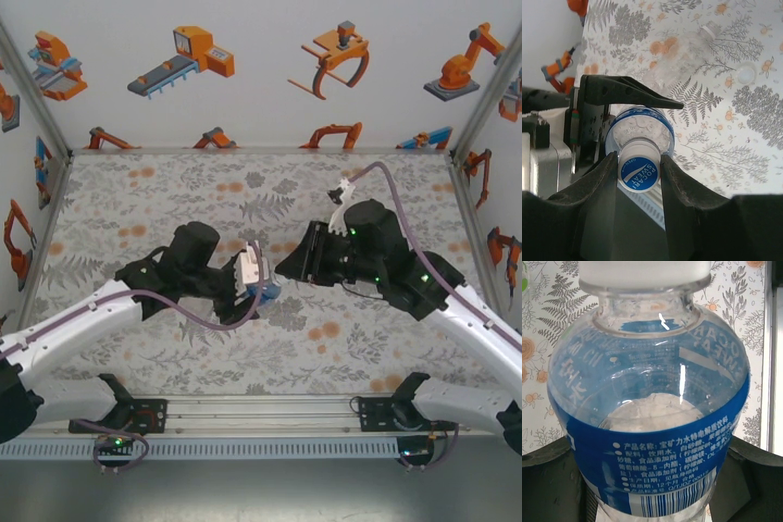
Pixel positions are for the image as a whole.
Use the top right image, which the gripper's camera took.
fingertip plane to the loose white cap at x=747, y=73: 218 mm.
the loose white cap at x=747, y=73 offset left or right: 175 mm to the right.
